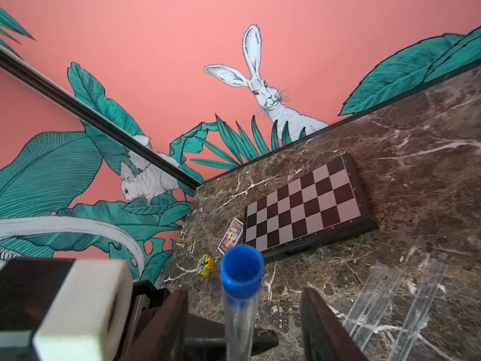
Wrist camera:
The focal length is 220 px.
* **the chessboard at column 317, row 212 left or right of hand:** Right
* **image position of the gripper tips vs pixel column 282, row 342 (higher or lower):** Higher
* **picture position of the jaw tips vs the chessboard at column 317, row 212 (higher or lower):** Lower
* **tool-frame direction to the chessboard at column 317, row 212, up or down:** Down
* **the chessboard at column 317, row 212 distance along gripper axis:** 27.6 centimetres
